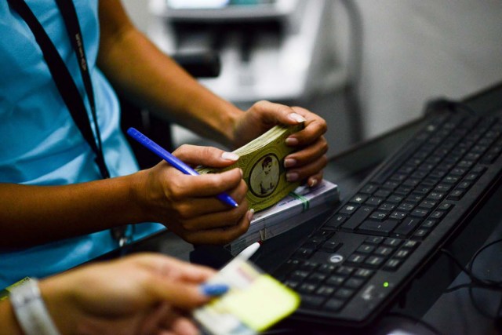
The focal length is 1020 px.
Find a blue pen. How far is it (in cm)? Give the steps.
Pixel: (172, 160)
Endpoints: (127, 129), (238, 205)
Size in the image = sqrt((238 - 127)^2 + (205 - 129)^2) = 135 px
True size ≈ 10.4 cm
Depth = focal length * true size / size in the image = 1020 * 10.4 / 135 = 78.6 cm
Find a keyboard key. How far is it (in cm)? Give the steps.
Pixel: (378, 227)
Endpoints: (358, 229), (396, 225)
Size in the image = sqrt((396 - 358)^2 + (229 - 225)^2) = 38 px
True size ≈ 2.9 cm
Depth = focal length * true size / size in the image = 1020 * 2.9 / 38 = 77.8 cm
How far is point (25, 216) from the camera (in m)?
0.839
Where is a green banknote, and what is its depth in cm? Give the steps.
Pixel: (263, 167)
Endpoints: (249, 207), (281, 125)
Size in the image = sqrt((281 - 249)^2 + (207 - 125)^2) = 88 px
True size ≈ 7.2 cm
Depth = focal length * true size / size in the image = 1020 * 7.2 / 88 = 83.5 cm
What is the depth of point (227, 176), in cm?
76.2
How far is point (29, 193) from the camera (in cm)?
84.4
